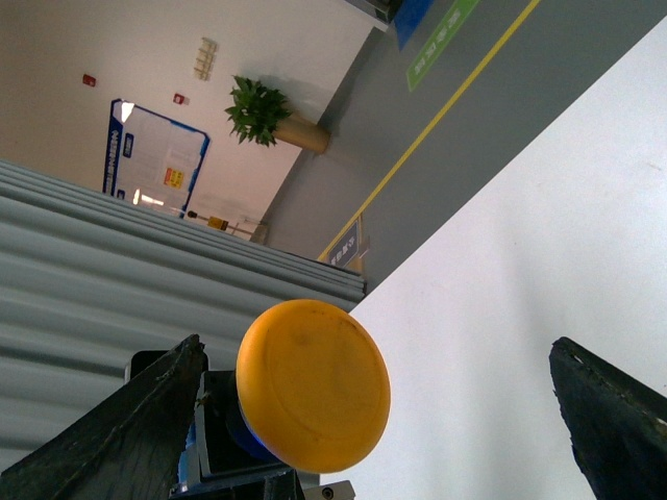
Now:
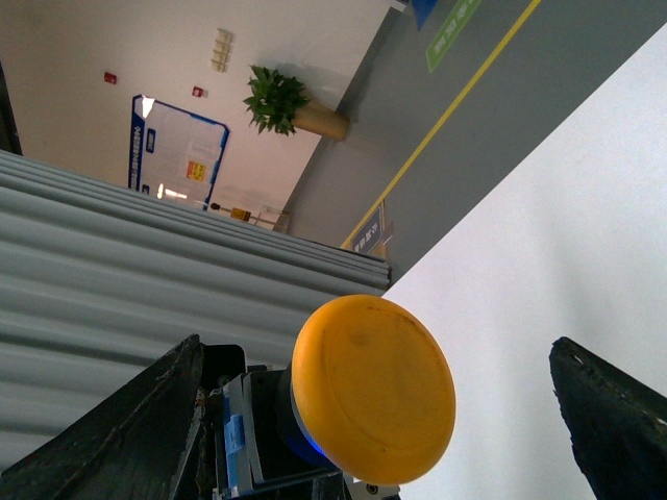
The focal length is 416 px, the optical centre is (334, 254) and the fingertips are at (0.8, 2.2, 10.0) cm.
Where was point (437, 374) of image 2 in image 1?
[374, 374]
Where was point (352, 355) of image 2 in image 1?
[293, 353]
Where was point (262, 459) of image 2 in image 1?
[210, 454]
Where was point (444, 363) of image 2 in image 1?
[382, 364]
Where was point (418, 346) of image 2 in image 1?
[358, 348]
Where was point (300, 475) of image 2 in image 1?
[248, 470]
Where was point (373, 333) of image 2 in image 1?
[315, 334]
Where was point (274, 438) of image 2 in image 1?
[224, 434]
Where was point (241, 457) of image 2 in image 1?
[191, 452]
